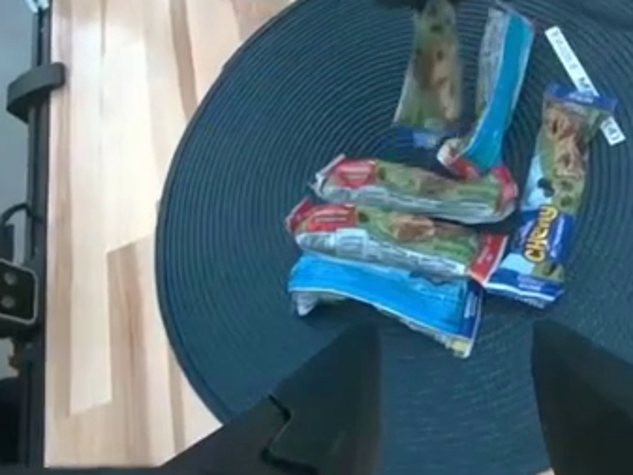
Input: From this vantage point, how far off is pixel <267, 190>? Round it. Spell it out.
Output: Forty-three centimetres.
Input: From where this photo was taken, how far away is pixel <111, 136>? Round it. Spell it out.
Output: Fifty-one centimetres.
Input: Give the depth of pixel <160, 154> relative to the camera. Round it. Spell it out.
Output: Forty-nine centimetres.
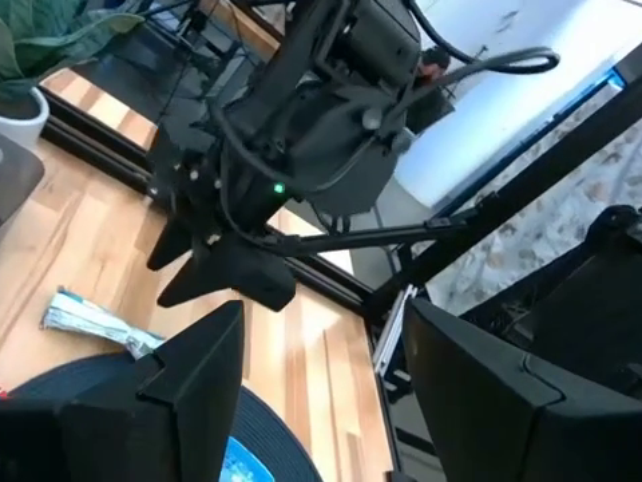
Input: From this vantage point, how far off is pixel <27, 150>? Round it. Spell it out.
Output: Thirty-seven centimetres.
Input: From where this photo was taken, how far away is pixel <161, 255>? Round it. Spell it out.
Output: Thirty-eight centimetres.
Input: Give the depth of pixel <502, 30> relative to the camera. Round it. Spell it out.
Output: Four hundred thirty-five centimetres.
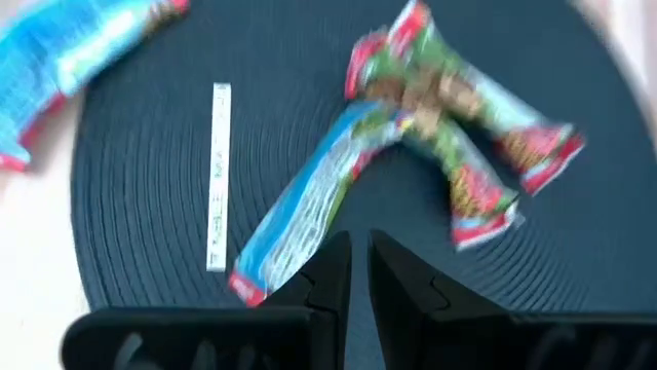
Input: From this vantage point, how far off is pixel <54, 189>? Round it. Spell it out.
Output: Sixteen centimetres.
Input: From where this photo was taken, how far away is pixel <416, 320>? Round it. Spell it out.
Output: Six centimetres.
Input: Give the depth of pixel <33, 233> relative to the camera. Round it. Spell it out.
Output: Fifteen centimetres.
